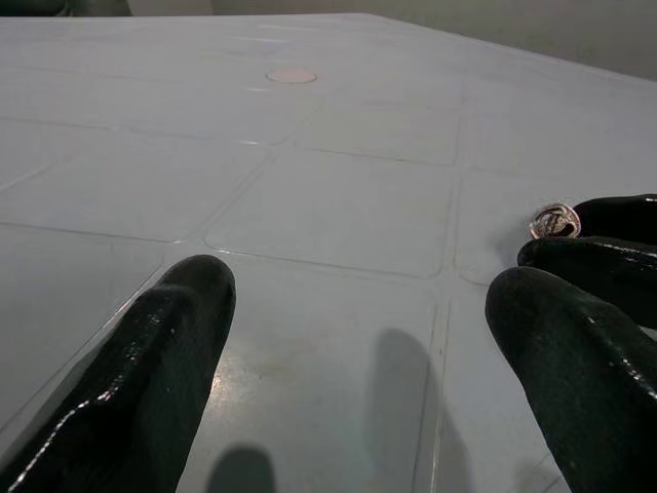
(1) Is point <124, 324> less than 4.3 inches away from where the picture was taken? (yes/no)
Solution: Yes
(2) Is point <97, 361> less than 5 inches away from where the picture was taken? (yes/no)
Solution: Yes
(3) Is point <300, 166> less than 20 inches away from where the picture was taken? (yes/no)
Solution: Yes
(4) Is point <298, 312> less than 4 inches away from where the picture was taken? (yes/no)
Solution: No
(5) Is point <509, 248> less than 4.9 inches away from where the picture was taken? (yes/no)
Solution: No
